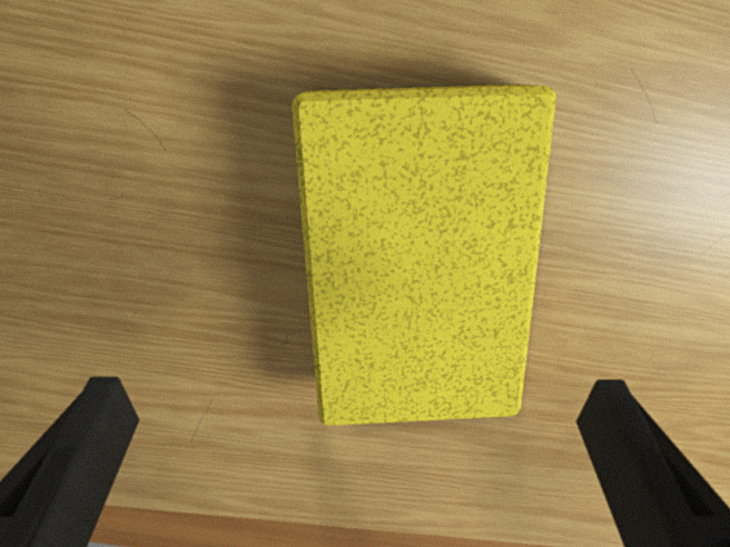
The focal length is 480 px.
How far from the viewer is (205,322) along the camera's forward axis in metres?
0.181

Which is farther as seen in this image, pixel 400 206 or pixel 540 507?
pixel 540 507

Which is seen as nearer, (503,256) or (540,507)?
(503,256)

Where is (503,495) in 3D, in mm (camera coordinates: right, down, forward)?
(63, 101, 219)

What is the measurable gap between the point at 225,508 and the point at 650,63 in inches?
9.34

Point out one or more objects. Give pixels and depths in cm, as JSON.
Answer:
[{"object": "sponge", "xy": [421, 246], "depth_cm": 14.2}]

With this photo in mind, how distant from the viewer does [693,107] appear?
15.7 centimetres

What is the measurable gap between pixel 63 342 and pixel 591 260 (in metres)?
0.197

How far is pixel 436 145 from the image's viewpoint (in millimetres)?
131

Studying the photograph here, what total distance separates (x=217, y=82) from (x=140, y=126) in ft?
0.093

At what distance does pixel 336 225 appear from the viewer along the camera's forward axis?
139 millimetres

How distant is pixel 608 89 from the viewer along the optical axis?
0.505ft

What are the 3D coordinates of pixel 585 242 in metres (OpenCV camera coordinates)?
(0.080, -0.011, 0.173)

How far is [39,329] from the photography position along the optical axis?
17.9 centimetres

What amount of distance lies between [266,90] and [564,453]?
18.9 cm

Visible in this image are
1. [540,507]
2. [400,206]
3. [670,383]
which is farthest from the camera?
[540,507]

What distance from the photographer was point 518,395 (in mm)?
163

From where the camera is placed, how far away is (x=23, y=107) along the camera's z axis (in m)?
0.150
